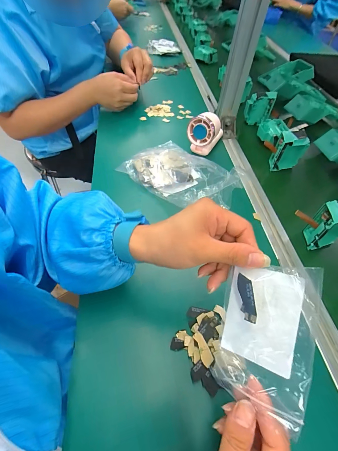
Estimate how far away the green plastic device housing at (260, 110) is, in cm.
62.3
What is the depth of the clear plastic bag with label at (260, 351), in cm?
19.6
